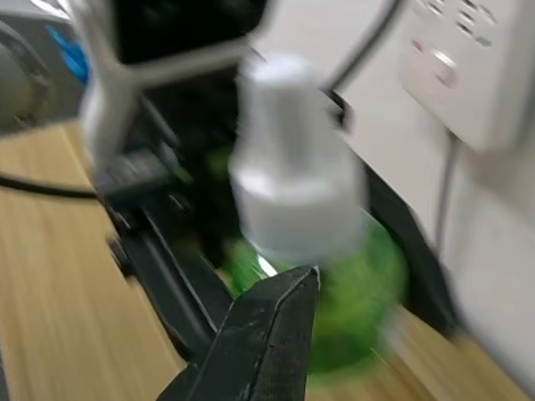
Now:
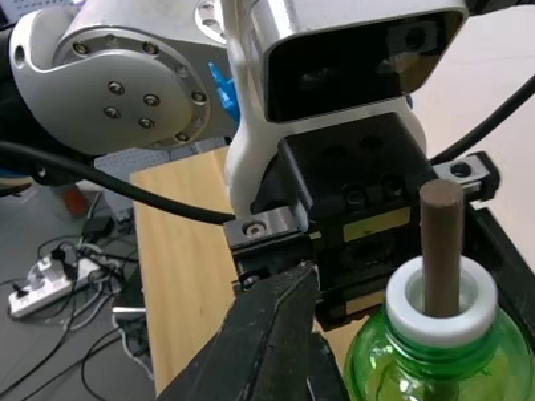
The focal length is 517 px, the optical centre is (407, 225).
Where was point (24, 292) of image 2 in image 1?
out of view
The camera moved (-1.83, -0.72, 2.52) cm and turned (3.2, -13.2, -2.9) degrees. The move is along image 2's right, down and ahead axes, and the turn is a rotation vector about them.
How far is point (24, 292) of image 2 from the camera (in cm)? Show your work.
Same point in image 1: out of view, so can't triangulate
Depth ≈ 126.1 cm
